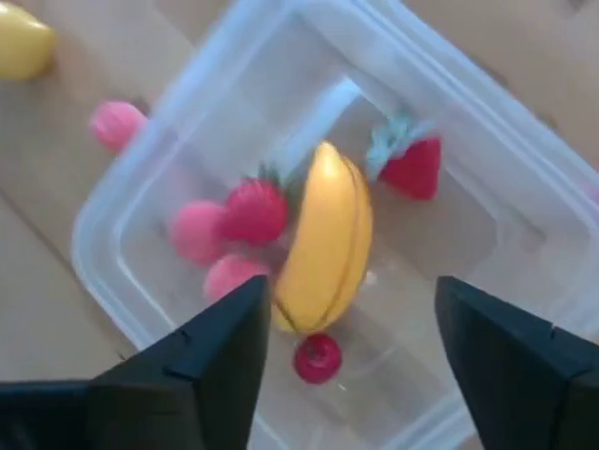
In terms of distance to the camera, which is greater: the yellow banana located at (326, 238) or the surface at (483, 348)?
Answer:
the yellow banana located at (326, 238)
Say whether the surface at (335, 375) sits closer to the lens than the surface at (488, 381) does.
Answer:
no
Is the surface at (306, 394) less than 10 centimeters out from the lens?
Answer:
no
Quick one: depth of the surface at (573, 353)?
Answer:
6.2 centimeters
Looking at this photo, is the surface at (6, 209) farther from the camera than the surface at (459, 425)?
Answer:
yes
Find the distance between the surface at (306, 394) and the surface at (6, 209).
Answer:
24.3 centimeters
